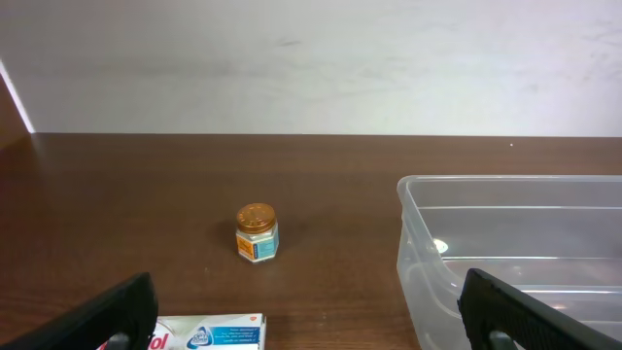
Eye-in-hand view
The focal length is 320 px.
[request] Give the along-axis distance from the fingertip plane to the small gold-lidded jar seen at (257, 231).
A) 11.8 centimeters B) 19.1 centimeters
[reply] B)
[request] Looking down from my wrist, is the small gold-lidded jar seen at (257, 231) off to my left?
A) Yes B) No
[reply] A)
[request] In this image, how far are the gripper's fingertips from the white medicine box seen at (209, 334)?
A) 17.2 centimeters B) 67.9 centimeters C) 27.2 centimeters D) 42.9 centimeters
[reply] A)
